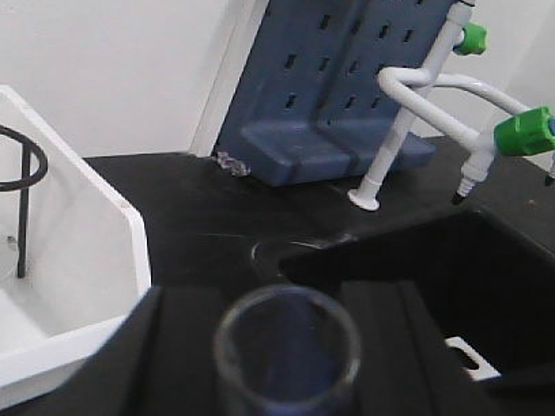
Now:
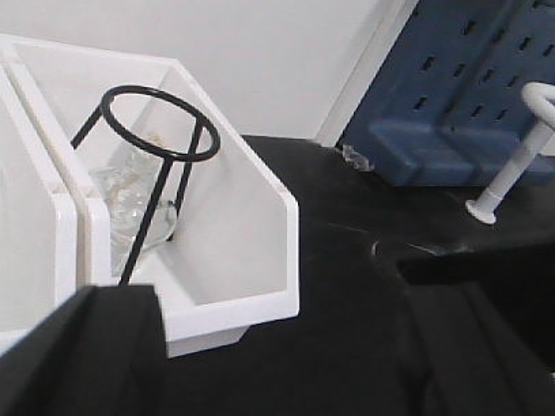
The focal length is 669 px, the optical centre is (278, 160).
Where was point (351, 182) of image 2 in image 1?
[229, 189]
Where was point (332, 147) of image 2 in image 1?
[208, 156]
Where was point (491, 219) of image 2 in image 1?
[374, 205]
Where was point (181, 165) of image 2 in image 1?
[13, 195]
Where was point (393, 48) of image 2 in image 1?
[252, 49]
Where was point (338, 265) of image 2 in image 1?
[215, 275]
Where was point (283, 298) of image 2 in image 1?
hidden
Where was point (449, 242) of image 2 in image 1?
[333, 234]
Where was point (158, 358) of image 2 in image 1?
on the gripper
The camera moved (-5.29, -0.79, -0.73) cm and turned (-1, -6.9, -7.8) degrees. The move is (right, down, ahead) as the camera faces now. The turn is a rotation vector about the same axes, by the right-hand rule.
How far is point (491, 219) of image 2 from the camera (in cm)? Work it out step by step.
Match in image 1: (374, 205)
Lens distortion: small
Corrected for the turn = (374, 205) rotated by (1, 6.9, 7.8) degrees = (451, 213)
Shift in x = 451 − 491 = -40 px
Pixels from centre = 451 − 278 = 173 px
Depth = (focal length × move right − pixels from centre × move ahead) ÷ shift = (669 × (-5.29) − 173 × (-0.73)) ÷ (-40) = (-3539.01 − (-126.29)) ÷ (-40) = -3412.72 ÷ (-40) = 85.3 cm
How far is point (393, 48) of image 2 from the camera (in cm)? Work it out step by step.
Match in image 1: (252, 49)
Lens distortion: small
Corrected for the turn = (252, 49) rotated by (1, 6.9, 7.8) degrees = (349, 40)
Shift in x = 349 − 393 = -44 px
Pixels from centre = 349 − 278 = 71 px
Depth = (focal length × move right − pixels from centre × move ahead) ÷ shift = (669 × (-5.29) − 71 × (-0.73)) ÷ (-44) = (-3539.01 − (-51.83)) ÷ (-44) = -3487.18 ÷ (-44) = 79.3 cm
